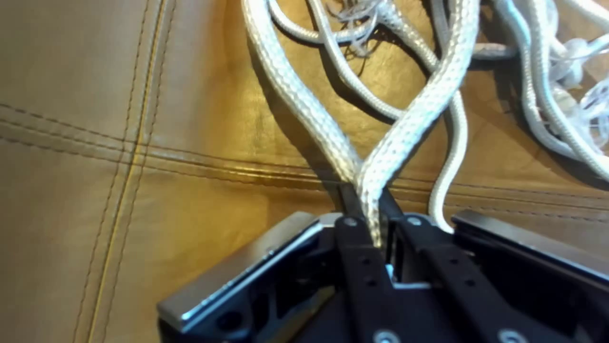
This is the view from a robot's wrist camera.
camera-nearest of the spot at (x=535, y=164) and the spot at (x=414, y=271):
The spot at (x=414, y=271).
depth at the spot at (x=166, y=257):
19.1 cm.
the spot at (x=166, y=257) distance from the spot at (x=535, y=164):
21.0 cm.
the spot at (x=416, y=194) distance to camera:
19.5 cm.
